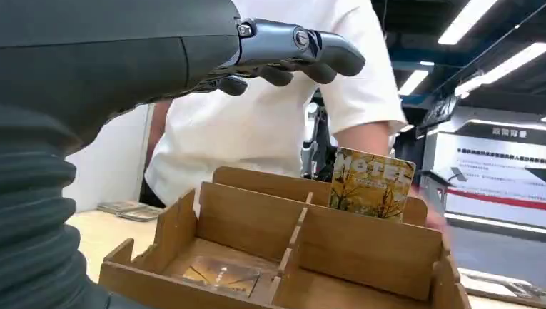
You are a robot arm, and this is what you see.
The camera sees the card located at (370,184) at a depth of 221 millimetres.
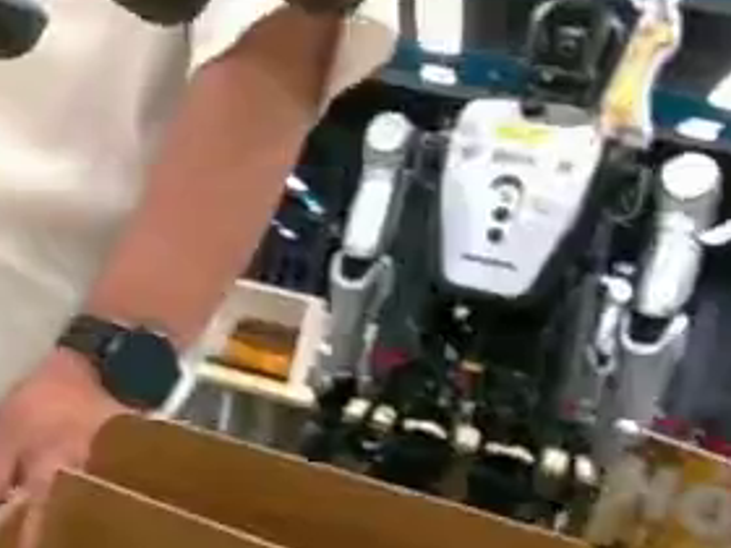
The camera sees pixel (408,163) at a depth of 2356 millimetres.
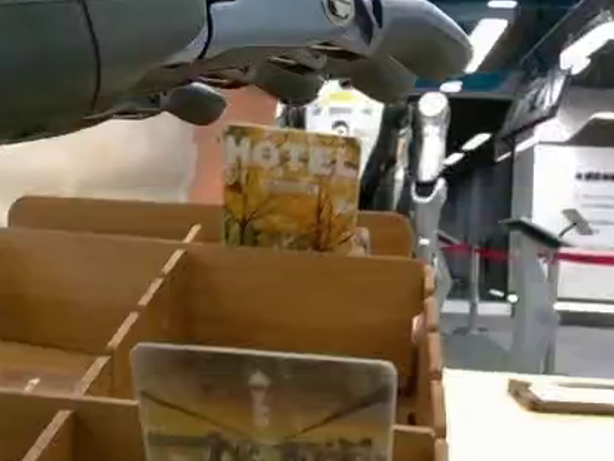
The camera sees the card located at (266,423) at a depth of 132 millimetres.
